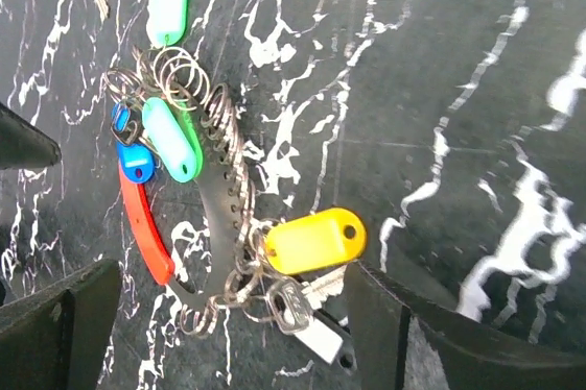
From the image, the width of one of the keys is estimated at 2.4 cm.
Along the camera's viewing axis, the keys are 18.9 cm out.
The worktop lies at roughly 14.5 cm from the camera.
